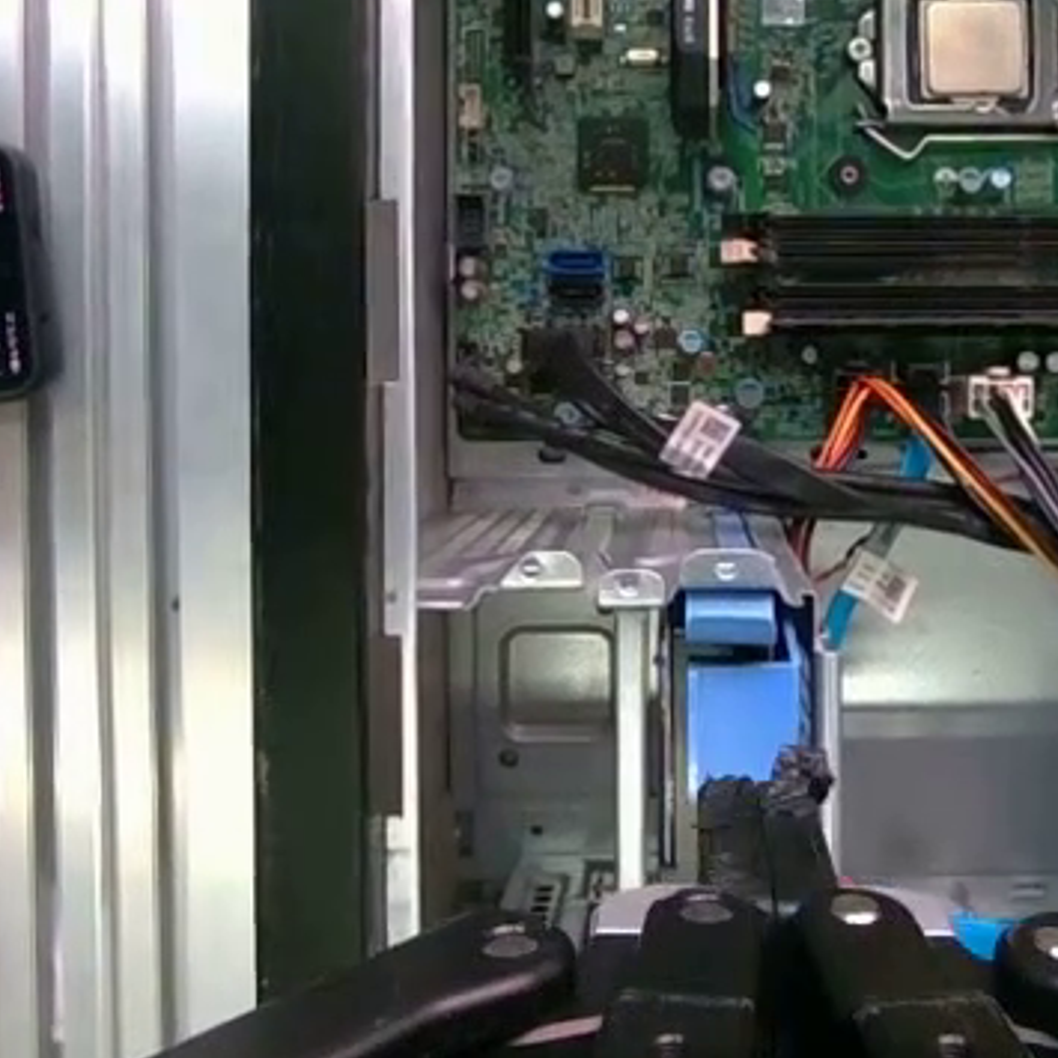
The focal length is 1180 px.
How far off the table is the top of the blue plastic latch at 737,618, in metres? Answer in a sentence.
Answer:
The top of the blue plastic latch at 737,618 is 0.162 metres above the table.
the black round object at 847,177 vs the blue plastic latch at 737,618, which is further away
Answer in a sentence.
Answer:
Comparing the blue plastic latch at 737,618 and the black round object at 847,177, the more distant object is the black round object.
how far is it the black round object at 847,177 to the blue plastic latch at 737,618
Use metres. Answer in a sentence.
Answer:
Going straight from the black round object at 847,177 to the blue plastic latch at 737,618 covers 0.182 metres.
